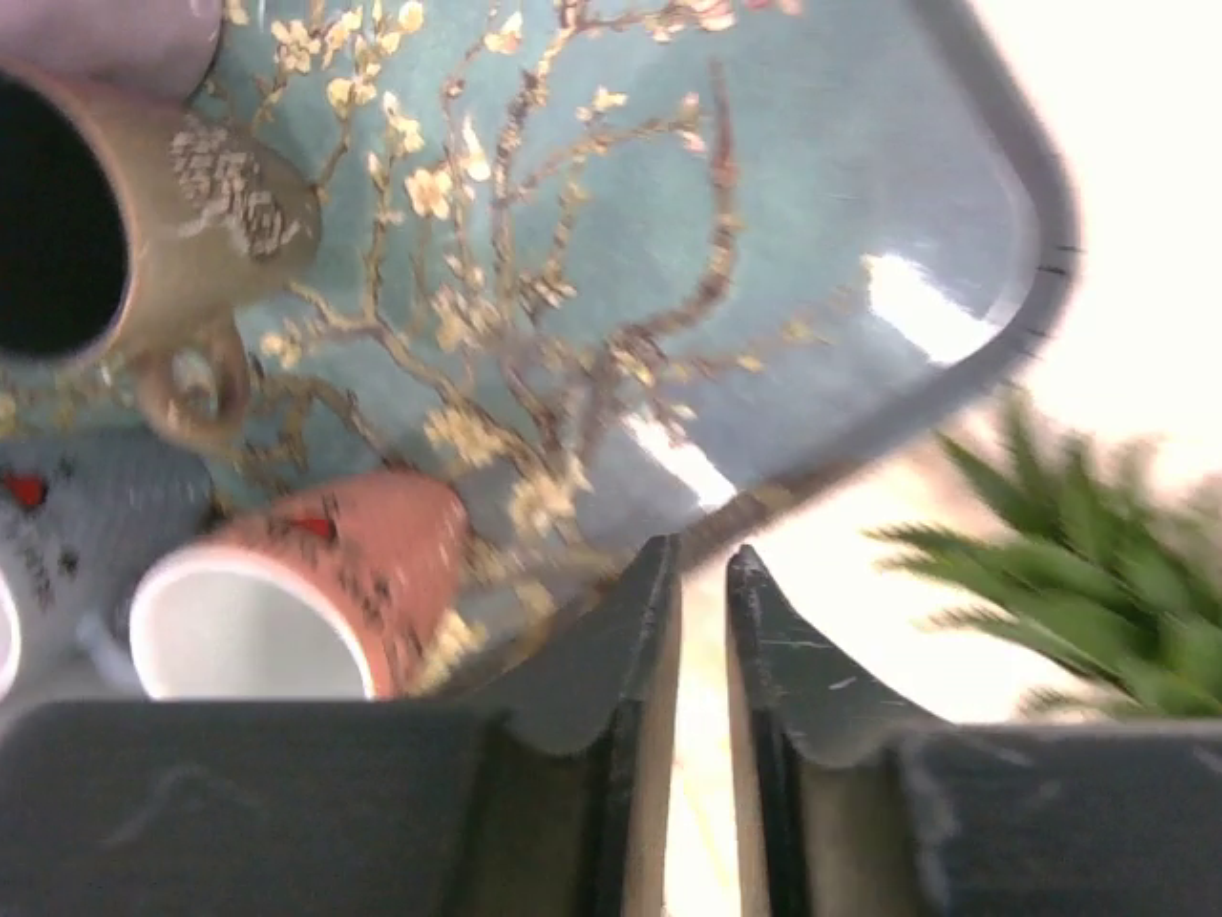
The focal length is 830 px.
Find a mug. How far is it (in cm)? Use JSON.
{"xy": [90, 218], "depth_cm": 20.1}
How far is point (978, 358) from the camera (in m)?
0.238
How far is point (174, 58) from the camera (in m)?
0.228
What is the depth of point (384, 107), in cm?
24.6
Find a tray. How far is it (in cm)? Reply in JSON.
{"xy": [741, 268], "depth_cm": 24.3}
